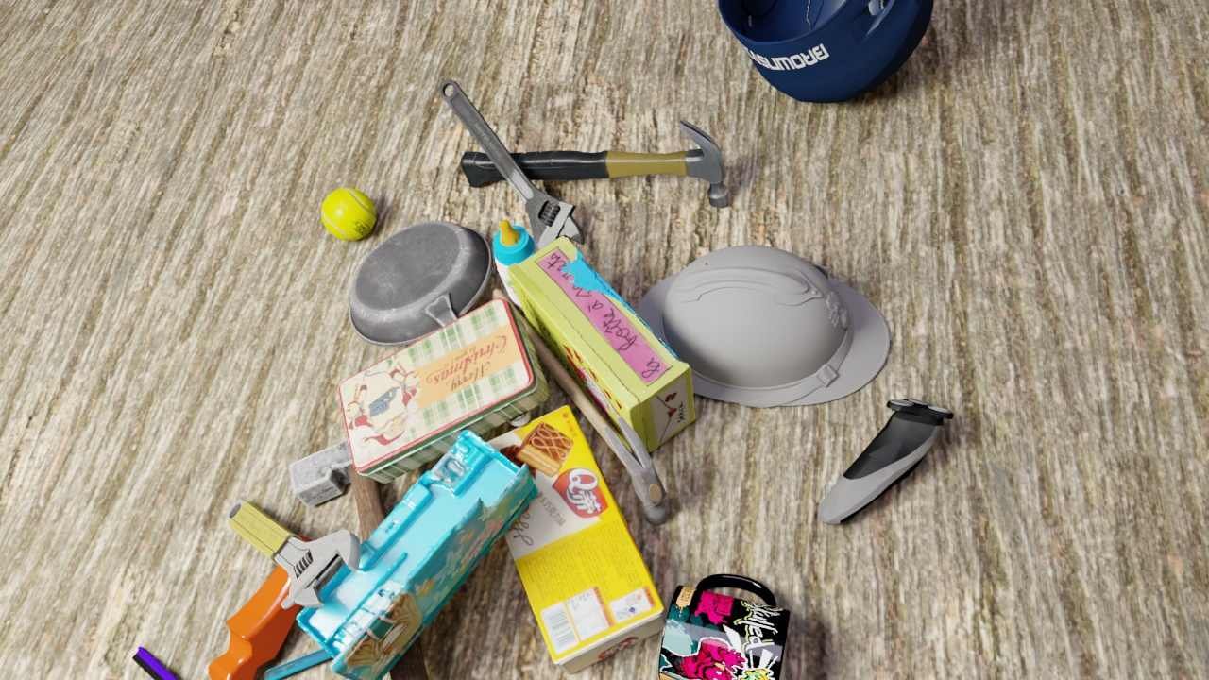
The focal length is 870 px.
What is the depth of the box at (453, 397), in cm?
87.0
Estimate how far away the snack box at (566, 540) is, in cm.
83.4
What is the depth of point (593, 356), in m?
0.861
